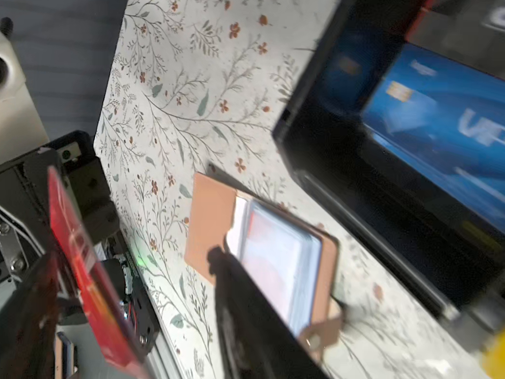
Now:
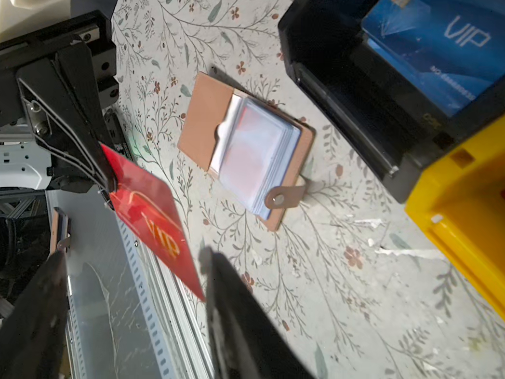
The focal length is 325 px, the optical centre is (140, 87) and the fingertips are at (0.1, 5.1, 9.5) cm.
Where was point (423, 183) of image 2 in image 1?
[502, 353]
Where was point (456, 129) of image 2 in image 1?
out of view
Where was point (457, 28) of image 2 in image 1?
[474, 124]
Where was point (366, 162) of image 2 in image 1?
[411, 292]
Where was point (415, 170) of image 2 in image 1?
[486, 333]
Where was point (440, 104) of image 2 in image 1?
[478, 211]
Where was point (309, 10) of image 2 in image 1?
[304, 111]
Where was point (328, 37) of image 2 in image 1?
[329, 137]
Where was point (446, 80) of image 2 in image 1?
[478, 184]
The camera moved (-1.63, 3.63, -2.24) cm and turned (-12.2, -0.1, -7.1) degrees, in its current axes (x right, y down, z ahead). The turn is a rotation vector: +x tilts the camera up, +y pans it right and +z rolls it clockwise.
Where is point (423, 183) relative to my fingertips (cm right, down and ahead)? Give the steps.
In image 1: (502, 353)
Lens distortion: small
With the camera's turn undone = (502, 353) rotated by (12.2, 0.1, 7.1) degrees = (425, 288)
Disparity in y = 288 − 183 = 105 px
Pixels from centre = 288 − 87 = 201 px
Depth = (focal length × move down − pixels from centre × move ahead) / disparity = (325 × 3.63 − 201 × (-2.24)) / 105 = (1179.75 − (-450.24)) / 105 = 1629.99 / 105 = 15.5 cm
Right of the camera ≈ 13.6 cm
Down from the camera ≈ 4.3 cm
From the fingertips = (right, down, depth) − fingertips = (13.6, 4.3, 15.5) − (0.1, 5.1, 9.5) = (13.5, -0.8, 6.0) cm
Between the fingers? no
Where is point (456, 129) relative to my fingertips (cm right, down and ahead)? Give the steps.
In image 1: out of view, so can't triangulate
Depth ≈ 14.9 cm
Right of the camera ≈ 14.6 cm
Down from the camera ≈ 1.8 cm
From the fingertips = (right, down, depth) − fingertips = (14.6, 1.8, 14.9) − (0.1, 5.1, 9.5) = (14.5, -3.3, 5.4) cm
Between the fingers? no
